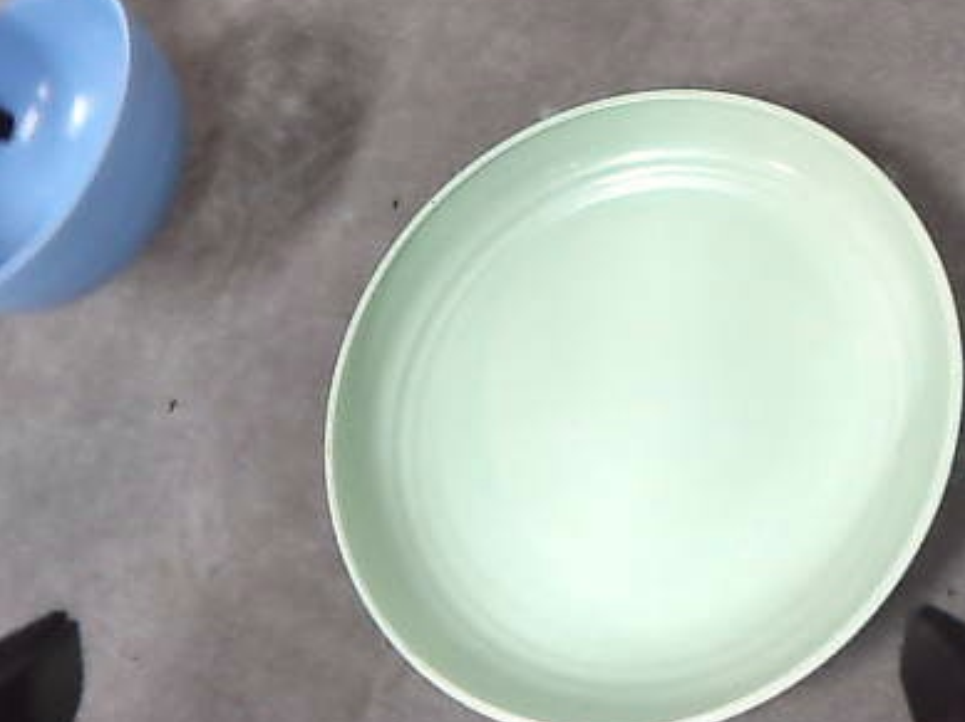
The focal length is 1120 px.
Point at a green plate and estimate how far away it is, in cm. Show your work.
Pixel: (646, 403)
Edges: (328, 415), (958, 415)
Size in pixels = 958 - 328 = 630 px
Physical size ≈ 19.2 cm
Distance = focal length * physical size / size in pixels = 1120 * 19.2 / 630 = 34.1 cm
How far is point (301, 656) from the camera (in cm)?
38.3
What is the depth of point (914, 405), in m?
0.305
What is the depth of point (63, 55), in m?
0.465
